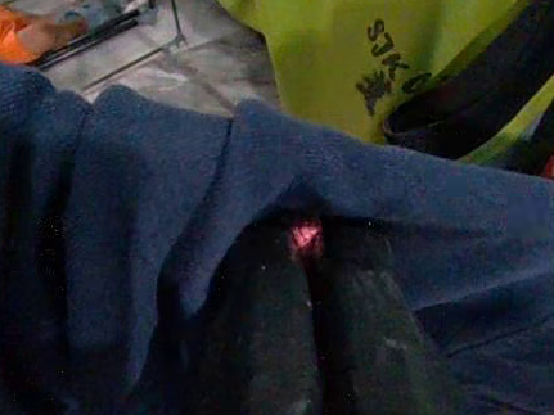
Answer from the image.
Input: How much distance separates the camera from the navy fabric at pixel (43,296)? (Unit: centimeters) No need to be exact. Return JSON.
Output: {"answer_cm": 8}
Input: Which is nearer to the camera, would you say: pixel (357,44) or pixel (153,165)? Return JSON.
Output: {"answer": "pixel (153,165)"}
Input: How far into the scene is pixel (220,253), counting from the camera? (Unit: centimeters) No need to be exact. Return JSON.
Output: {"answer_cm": 8}
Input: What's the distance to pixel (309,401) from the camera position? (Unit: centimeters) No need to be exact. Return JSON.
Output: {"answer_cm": 6}
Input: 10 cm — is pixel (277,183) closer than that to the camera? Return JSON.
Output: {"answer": true}
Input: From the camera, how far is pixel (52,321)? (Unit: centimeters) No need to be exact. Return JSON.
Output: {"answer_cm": 8}
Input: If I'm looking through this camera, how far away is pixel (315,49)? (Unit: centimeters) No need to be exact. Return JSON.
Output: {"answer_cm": 31}
